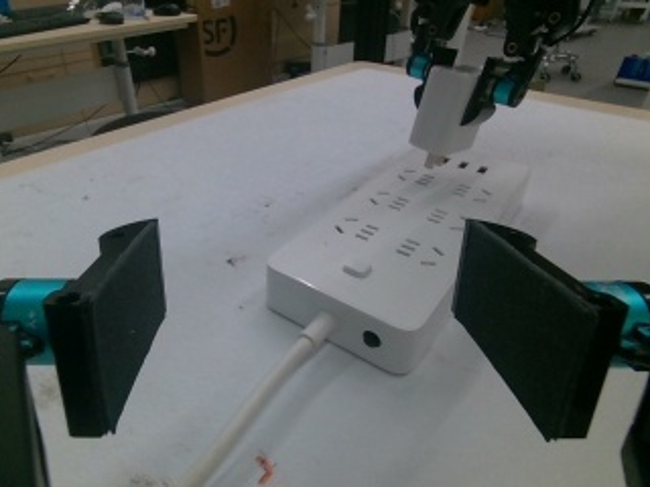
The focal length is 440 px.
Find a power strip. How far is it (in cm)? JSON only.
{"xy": [366, 268], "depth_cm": 22.3}
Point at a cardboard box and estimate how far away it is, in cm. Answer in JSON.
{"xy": [224, 45], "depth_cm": 259.1}
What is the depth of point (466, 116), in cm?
26.5
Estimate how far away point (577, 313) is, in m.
0.070
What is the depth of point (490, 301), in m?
0.096
